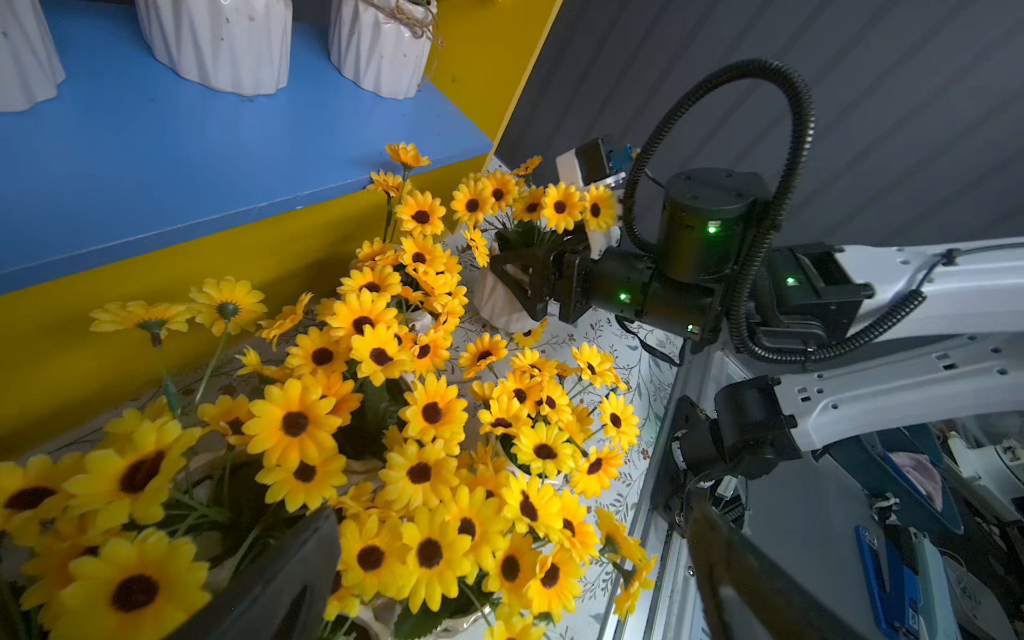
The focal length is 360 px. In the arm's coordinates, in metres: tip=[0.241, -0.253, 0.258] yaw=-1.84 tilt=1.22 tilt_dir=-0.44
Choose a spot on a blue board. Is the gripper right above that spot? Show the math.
Blue board: at (144, 163)
Where the gripper would land: (416, 575)
Gap right in the image ≈ -0.195 m
Gap up in the image ≈ 0.178 m
Image right, in the arm's axes = (cos(yaw), sin(yaw)) = (cos(-1.84), sin(-1.84)) = (-0.266, -0.964)
Image up, in the arm's axes = (-sin(yaw), cos(yaw)) = (0.964, -0.266)
Move = gap right × image right + gap up × image up = -0.195 × (-0.266, -0.964) + 0.178 × (0.964, -0.266) = (0.223, 0.141) m
New position = tip + move = (0.241, -0.253) + (0.223, 0.141) = (0.464, -0.112) m
Length of the move = √(0.223² + 0.141²) = 0.264 m
Lined up (within 0.02 m)? 0.264 ≥ 0.02, so no
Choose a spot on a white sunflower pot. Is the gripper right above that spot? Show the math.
White sunflower pot: at (222, 41)
Where the gripper would land: (416, 575)
Gap right in the image ≈ -0.195 m
Gap up in the image ≈ 0.272 m
Image right, in the arm's axes = (cos(yaw), sin(yaw)) = (cos(-1.84), sin(-1.84)) = (-0.266, -0.964)
Image up, in the arm's axes = (-sin(yaw), cos(yaw)) = (0.964, -0.266)
Move = gap right × image right + gap up × image up = -0.195 × (-0.266, -0.964) + 0.272 × (0.964, -0.266) = (0.314, 0.116) m
New position = tip + move = (0.241, -0.253) + (0.314, 0.116) = (0.555, -0.137) m
Length of the move = √(0.314² + 0.116²) = 0.335 m
Lined up (within 0.02 m)? 0.335 ≥ 0.02, so no
